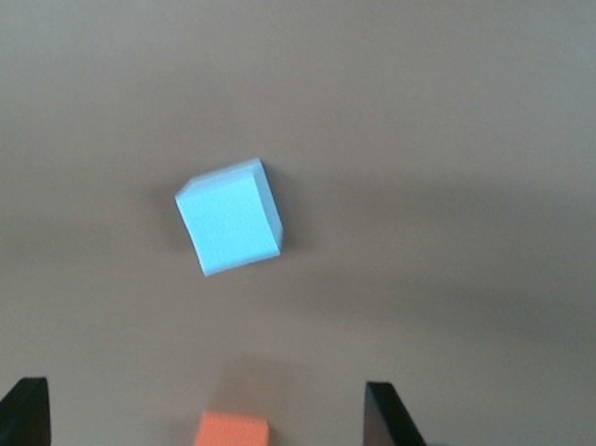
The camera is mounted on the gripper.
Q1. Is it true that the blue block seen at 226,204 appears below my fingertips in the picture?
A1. No

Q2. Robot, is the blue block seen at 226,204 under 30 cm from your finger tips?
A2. Yes

